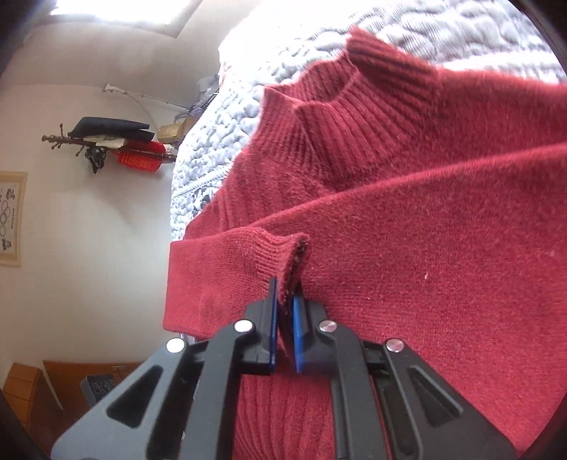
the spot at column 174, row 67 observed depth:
139 cm
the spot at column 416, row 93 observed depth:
7 cm
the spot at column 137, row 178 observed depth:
174 cm
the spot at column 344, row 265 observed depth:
12 cm
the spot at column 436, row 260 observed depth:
9 cm
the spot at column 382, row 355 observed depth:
6 cm
